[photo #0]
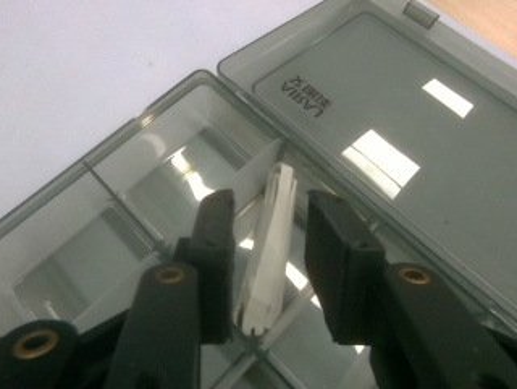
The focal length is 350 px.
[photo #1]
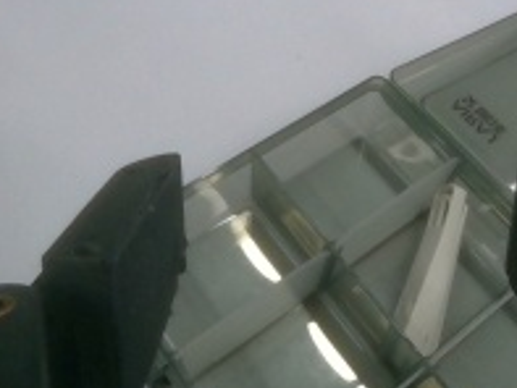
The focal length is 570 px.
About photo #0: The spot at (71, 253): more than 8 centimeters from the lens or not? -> Yep.
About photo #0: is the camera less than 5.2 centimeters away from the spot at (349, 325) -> Nope.
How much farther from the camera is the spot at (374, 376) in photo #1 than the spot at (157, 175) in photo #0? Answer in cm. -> 3.9 centimeters.
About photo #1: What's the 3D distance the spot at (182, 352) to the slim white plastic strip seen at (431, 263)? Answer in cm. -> 9.5 centimeters.
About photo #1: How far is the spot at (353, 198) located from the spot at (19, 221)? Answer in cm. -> 14.0 centimeters.
